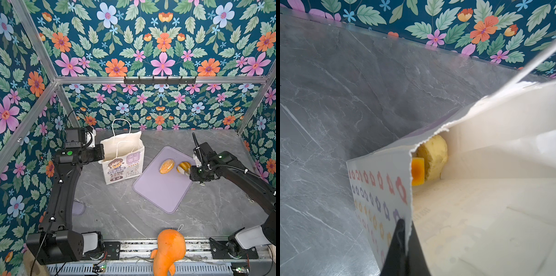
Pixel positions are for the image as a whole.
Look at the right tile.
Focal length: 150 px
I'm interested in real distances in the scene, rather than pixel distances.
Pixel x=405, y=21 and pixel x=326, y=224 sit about 50.2 centimetres from each other.
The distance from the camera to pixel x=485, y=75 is 53.5 centimetres.
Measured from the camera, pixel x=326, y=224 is 28.8 centimetres away.
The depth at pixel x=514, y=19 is 44.8 centimetres.
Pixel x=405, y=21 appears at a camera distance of 42.8 centimetres.
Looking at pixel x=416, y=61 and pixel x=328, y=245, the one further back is pixel x=416, y=61.
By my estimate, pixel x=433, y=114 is 43.0 centimetres from the camera.
